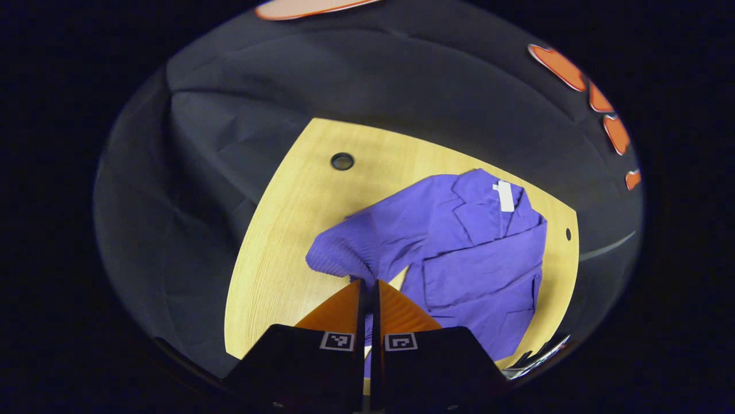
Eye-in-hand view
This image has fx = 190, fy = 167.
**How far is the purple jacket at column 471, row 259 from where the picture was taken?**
Its depth is about 33.3 cm.

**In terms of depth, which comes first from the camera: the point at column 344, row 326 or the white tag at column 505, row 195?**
The point at column 344, row 326.

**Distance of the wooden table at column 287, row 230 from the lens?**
About 34.7 cm.

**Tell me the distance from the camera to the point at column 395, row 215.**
I'd say 38.3 cm.

